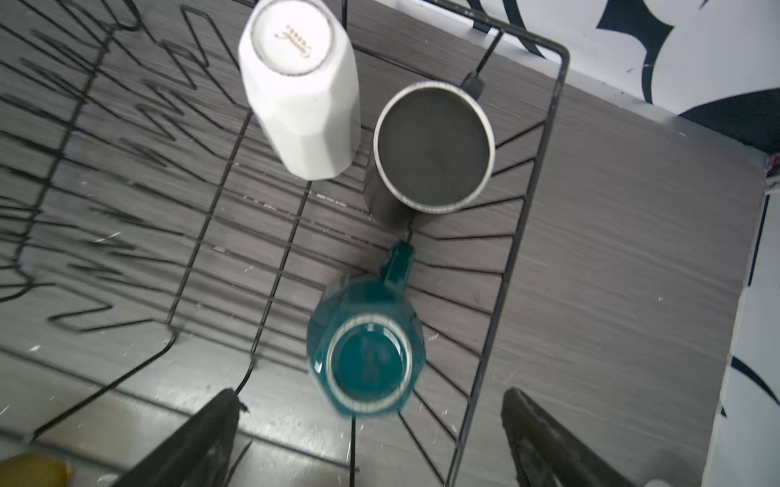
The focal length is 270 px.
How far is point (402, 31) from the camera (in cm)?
31.2
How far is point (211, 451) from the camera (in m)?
0.077
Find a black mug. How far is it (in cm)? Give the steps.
Pixel: (433, 147)
Opposite edges: (371, 147), (493, 168)
Size in pixels = √((493 − 371)² + (168 − 147)²) = 124 px
Actual size ≈ 8.1 cm
Distance from the camera = focal length × actual size ÷ size in pixels = 270 × 8.1 ÷ 124 = 17.6 cm
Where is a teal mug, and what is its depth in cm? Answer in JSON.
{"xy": [366, 358], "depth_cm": 14.8}
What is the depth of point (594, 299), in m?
0.306
